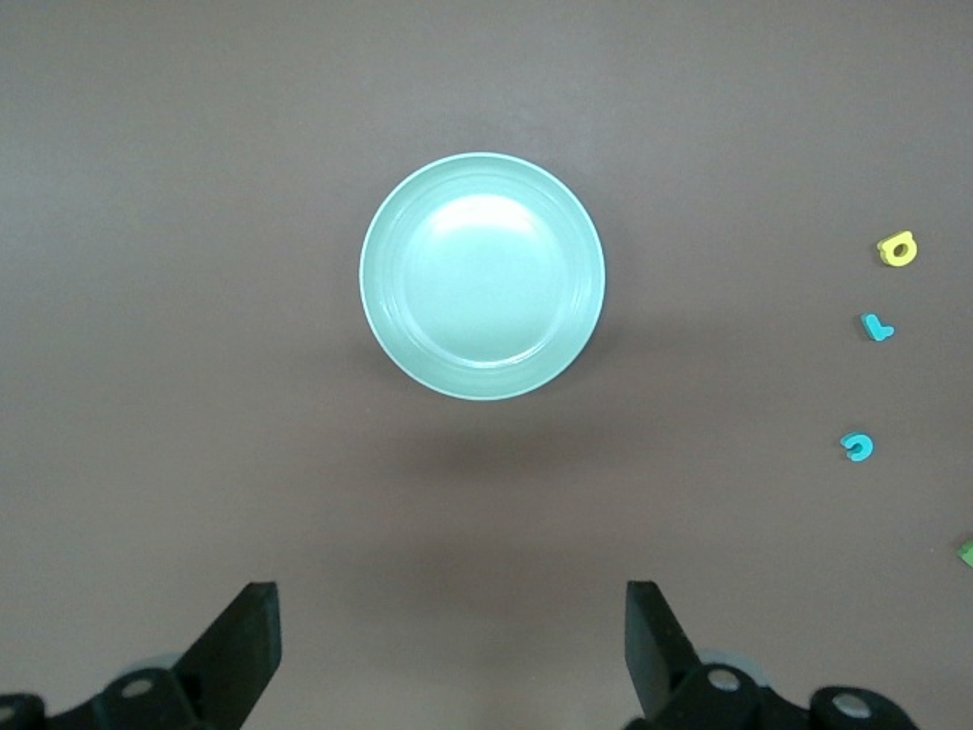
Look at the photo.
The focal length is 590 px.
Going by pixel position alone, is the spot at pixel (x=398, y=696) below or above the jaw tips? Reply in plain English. The spot at pixel (x=398, y=696) appears below the jaw tips in the camera image.
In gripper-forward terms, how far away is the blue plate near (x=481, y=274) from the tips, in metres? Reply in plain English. Measured along the approach axis, the fingertips are short of the blue plate near (x=481, y=274) by 0.338 metres.
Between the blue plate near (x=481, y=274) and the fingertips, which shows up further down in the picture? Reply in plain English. In the picture, the fingertips appear further down.
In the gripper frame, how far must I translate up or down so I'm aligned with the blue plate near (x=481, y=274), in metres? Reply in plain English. The up/down move of the end effector in its own frame that lines it up with the blue plate near (x=481, y=274) is 0.114 metres up.
